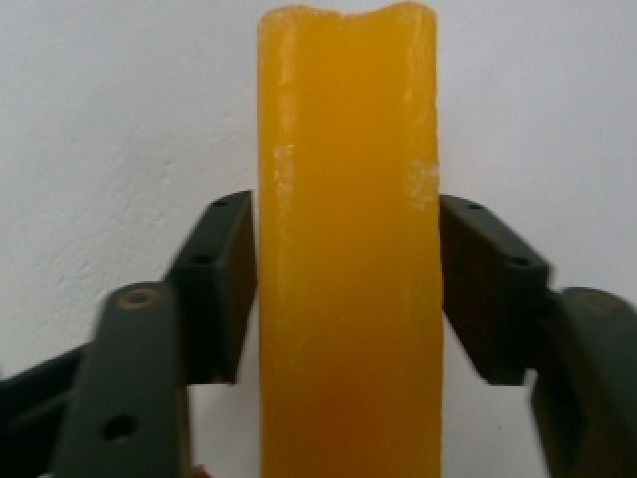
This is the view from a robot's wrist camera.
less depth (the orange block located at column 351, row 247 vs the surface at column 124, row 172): The orange block located at column 351, row 247.
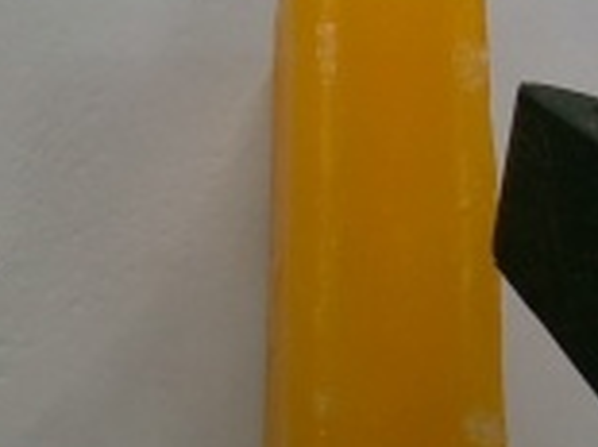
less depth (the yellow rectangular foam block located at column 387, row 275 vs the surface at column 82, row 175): The yellow rectangular foam block located at column 387, row 275.
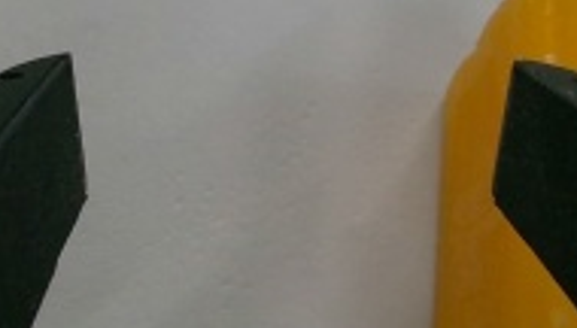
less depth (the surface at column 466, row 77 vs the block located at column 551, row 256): The block located at column 551, row 256.
